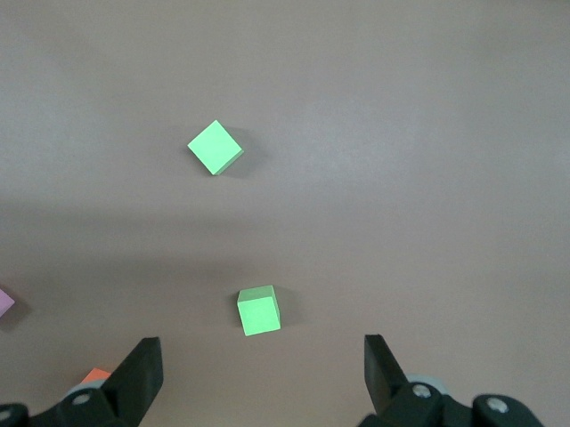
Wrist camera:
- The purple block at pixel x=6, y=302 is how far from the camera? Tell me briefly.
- 60.6 cm from the camera.
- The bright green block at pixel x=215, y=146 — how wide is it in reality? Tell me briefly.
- Maybe 5.9 cm.
